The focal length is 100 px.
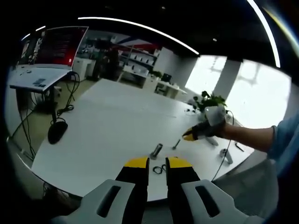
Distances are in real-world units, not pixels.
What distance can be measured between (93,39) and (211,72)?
19.501 feet

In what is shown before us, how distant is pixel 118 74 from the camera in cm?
495.1

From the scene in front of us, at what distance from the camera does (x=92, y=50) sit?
3.460 m

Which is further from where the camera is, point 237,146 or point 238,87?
point 238,87

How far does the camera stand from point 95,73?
11.612 ft

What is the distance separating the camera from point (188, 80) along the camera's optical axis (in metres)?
4.456

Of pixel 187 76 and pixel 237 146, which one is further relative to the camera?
pixel 187 76

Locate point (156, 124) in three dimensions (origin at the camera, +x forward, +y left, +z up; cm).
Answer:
(59.4, -0.3, -6.4)

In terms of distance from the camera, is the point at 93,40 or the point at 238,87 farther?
the point at 93,40

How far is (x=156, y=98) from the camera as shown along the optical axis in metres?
1.114

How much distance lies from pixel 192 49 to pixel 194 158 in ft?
17.678

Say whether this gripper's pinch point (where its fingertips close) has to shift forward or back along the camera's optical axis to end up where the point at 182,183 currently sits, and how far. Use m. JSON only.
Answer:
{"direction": "back", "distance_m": 0.063}

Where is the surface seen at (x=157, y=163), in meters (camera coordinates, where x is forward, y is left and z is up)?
(0.335, -0.007, -0.185)

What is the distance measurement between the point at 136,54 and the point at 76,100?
5.722 metres

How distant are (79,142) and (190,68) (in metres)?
5.326

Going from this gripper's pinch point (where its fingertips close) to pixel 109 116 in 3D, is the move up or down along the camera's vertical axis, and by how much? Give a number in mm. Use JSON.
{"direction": "up", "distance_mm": 37}

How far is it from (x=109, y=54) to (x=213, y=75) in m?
5.169

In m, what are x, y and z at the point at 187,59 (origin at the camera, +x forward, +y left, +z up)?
(4.924, -1.787, 3.151)

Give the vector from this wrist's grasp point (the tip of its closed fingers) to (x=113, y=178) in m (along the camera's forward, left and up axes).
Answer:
(0.094, 0.118, -0.134)

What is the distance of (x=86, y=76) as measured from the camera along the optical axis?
3.160 m

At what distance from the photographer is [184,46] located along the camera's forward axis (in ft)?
15.161

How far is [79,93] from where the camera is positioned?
6.932ft

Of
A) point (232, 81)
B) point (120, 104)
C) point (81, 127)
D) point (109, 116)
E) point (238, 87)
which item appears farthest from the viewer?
point (232, 81)

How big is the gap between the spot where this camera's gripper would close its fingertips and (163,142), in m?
0.350

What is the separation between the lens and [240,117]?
193.1 cm

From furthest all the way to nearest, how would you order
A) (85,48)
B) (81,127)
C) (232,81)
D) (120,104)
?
1. (85,48)
2. (232,81)
3. (120,104)
4. (81,127)

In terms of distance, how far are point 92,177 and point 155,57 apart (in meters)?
6.257
